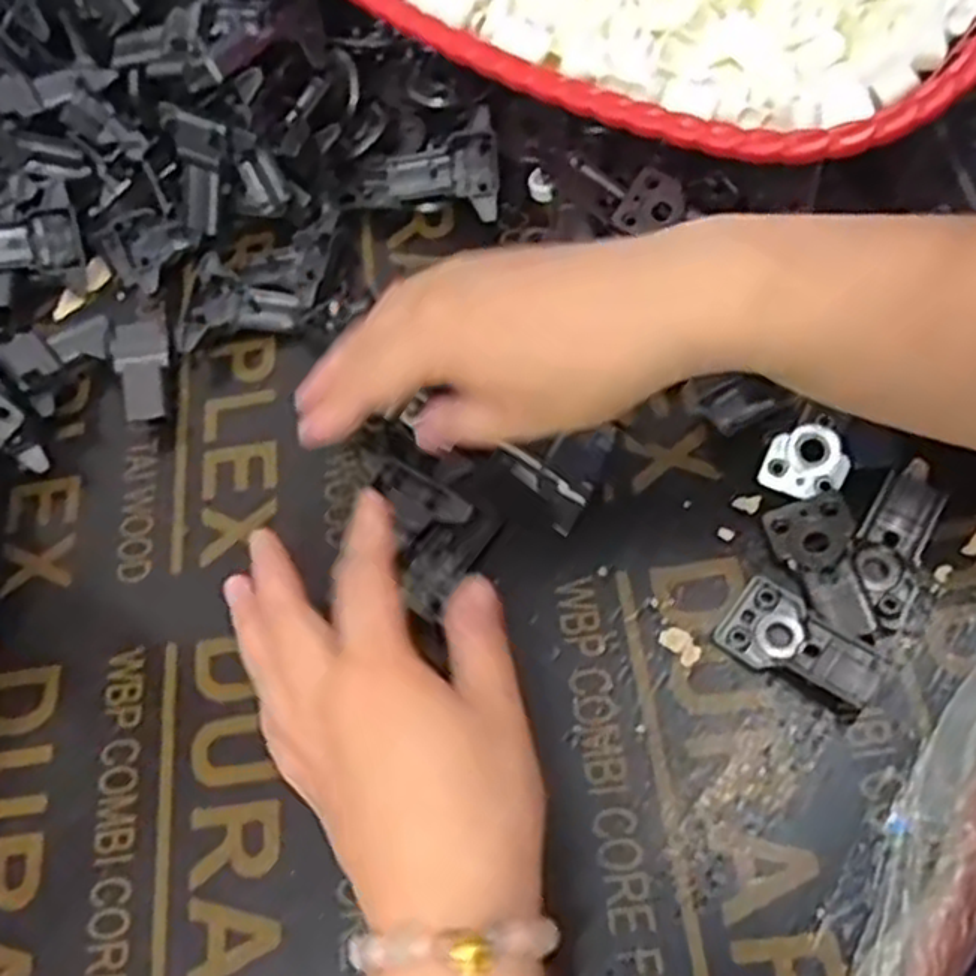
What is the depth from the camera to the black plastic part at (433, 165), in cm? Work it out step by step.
Opposite edges: (348, 182), (499, 182)
Real size across the view ≈ 8.0 cm
Size in pixels = 499 − 348 = 151 px
Focal length ≈ 930 px
Distance = focal length × real size ÷ size in pixels = 930 × 8.0 ÷ 151 = 49.3 cm
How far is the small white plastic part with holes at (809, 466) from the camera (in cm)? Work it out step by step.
Opposite edges: (759, 467), (851, 467)
Real size across the view ≈ 3.9 cm
Size in pixels = 851 − 759 = 92 px
Distance = focal length × real size ÷ size in pixels = 930 × 3.9 ÷ 92 = 39.4 cm
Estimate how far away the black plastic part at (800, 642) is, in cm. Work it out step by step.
Opposite edges: (733, 605), (875, 695)
Real size across the view ≈ 6.6 cm
Size in pixels = √((875 − 733)² + (695 − 605)²) = 168 px
Distance = focal length × real size ÷ size in pixels = 930 × 6.6 ÷ 168 = 36.5 cm
